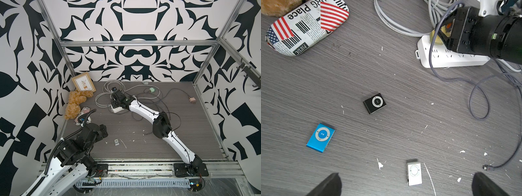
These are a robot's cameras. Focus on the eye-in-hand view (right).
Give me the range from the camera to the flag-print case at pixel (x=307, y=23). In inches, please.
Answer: about 9.9 in
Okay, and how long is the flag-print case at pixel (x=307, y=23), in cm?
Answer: about 16.1 cm
